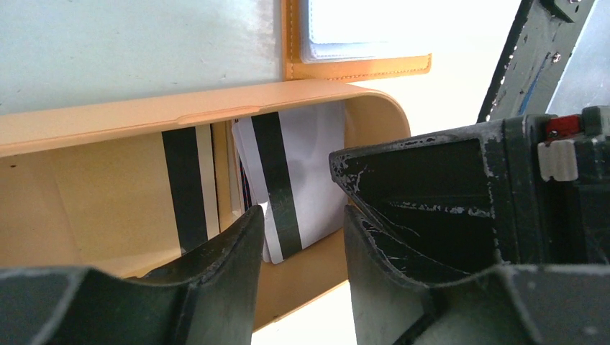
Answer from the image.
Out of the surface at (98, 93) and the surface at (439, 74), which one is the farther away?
The surface at (439, 74)

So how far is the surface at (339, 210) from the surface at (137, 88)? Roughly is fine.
Around 0.13 m

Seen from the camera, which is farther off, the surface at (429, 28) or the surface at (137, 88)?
The surface at (429, 28)

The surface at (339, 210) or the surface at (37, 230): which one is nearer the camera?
The surface at (37, 230)

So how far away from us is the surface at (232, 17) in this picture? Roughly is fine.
Around 0.12 m

